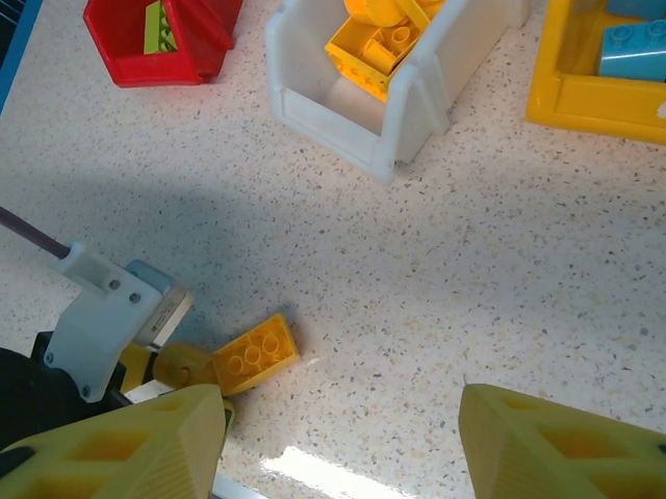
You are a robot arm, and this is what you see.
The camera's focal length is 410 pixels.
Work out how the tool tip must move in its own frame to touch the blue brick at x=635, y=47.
Right: 159mm, up: 76mm, forward: 175mm
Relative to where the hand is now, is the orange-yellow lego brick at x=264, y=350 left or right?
Left
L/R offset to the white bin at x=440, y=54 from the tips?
Right: 56mm
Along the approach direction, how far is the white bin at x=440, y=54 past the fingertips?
182mm
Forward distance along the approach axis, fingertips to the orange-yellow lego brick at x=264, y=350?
151mm
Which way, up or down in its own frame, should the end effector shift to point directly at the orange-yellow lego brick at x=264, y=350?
Down
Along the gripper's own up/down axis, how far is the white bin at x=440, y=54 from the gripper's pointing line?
Up: 72mm
